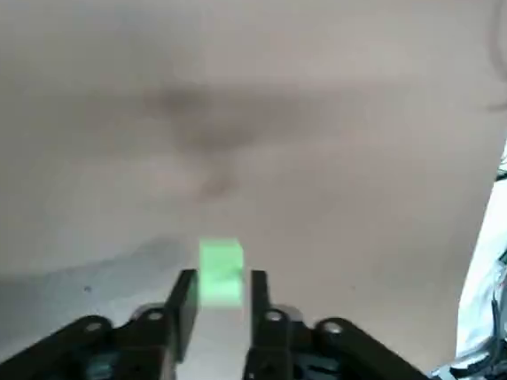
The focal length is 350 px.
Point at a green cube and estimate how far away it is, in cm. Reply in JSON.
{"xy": [221, 266], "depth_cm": 15.0}
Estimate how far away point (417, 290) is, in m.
0.286
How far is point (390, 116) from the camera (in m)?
0.206
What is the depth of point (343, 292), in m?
0.257
